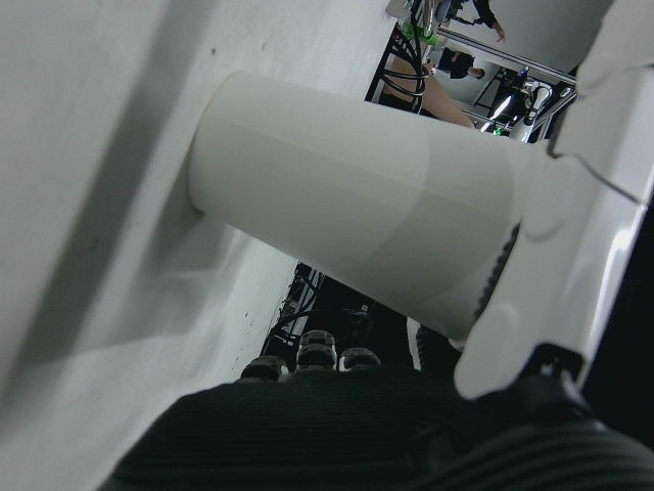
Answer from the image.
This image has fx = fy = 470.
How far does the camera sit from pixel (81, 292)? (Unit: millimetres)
Depth: 127 millimetres.

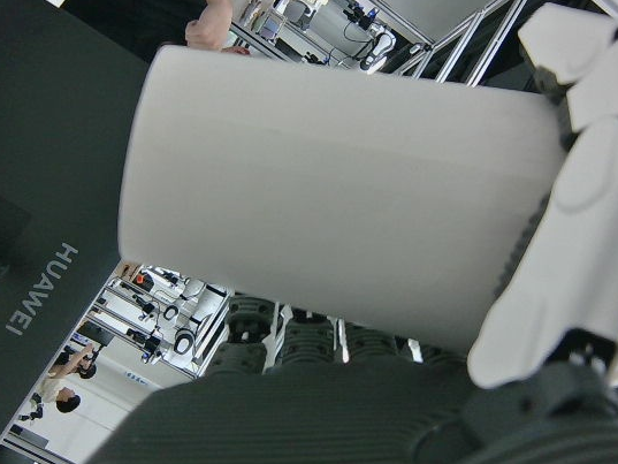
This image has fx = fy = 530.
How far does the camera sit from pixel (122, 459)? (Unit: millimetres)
Depth: 78 millimetres.

